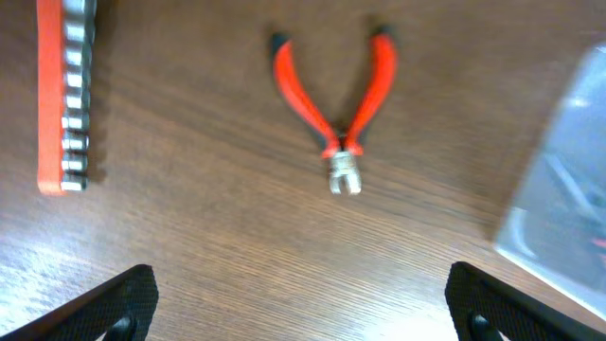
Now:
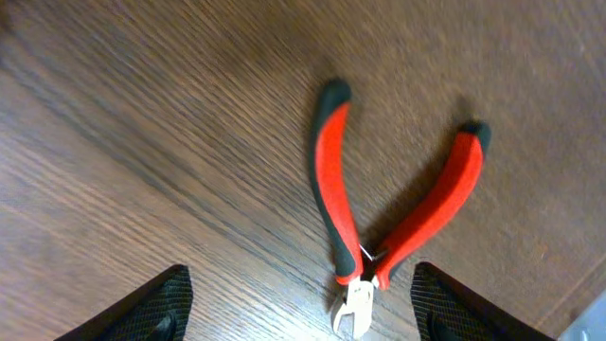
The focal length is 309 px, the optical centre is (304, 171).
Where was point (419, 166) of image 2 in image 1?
[356, 70]
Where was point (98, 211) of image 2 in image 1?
[174, 153]
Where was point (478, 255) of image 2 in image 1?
[429, 119]
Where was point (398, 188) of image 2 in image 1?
[347, 88]
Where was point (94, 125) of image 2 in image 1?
[159, 105]
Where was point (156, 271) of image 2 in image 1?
[214, 181]
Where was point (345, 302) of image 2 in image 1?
[334, 171]
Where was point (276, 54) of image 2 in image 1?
[241, 33]
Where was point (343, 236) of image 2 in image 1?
[315, 124]
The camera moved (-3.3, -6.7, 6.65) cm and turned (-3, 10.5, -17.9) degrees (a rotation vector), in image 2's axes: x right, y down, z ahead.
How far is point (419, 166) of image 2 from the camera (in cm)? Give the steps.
In image 1: (356, 70)
Lens distortion: small
Corrected for the turn = (356, 70) rotated by (3, -10.5, 17.9) degrees = (331, 67)
Disparity in y = 67 - 166 = -99 px
Pixels from centre = 67 - 171 = -104 px
Depth = (focal length * move down - pixels from centre * move ahead) / disparity = (309 * (-6.7) - (-104) * 6.65) / (-99) = (-2070.3 - (-691.6)) / (-99) = -1378.7 / (-99) = 13.9 cm
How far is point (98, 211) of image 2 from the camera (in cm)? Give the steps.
In image 1: (174, 153)
Lens distortion: small
Corrected for the turn = (174, 153) rotated by (3, -10.5, 17.9) degrees = (117, 81)
Disparity in y = 81 - 211 = -130 px
Pixels from centre = 81 - 171 = -90 px
Depth = (focal length * move down - pixels from centre * move ahead) / disparity = (309 * (-6.7) - (-90) * 6.65) / (-130) = (-2070.3 - (-598.5)) / (-130) = -1471.8 / (-130) = 11.3 cm
